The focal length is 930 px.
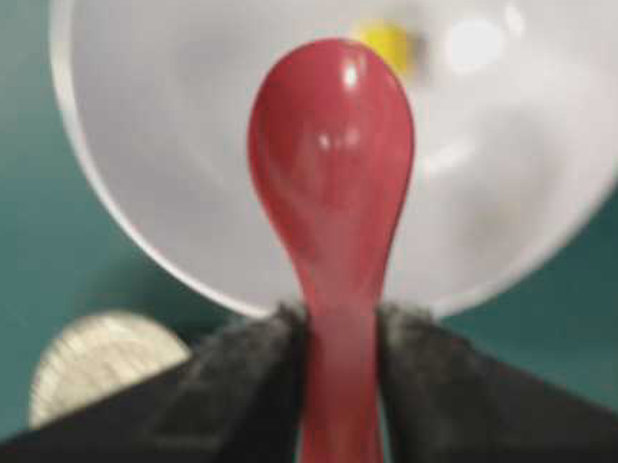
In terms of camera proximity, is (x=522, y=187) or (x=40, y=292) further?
(x=40, y=292)

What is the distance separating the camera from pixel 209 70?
270mm

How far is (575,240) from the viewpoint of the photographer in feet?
0.895

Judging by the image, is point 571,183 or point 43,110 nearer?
point 571,183

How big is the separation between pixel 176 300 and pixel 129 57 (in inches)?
3.64

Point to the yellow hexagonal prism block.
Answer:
[385,43]

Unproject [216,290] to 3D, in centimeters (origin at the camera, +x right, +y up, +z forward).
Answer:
(-2.2, -1.4, 22.7)

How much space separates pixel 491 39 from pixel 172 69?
0.298 feet

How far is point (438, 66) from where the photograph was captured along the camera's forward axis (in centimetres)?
27.4

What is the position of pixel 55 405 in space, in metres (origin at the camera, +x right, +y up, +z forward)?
(-0.080, -0.055, 0.295)

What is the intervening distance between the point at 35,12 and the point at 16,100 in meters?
0.031

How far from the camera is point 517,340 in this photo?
10.98 inches

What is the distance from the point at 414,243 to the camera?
251mm

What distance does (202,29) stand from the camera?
0.269 meters

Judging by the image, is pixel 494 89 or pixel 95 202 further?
pixel 95 202

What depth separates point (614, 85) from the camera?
229 mm

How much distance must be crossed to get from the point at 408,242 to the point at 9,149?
15.5 cm

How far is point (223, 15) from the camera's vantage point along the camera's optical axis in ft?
0.896
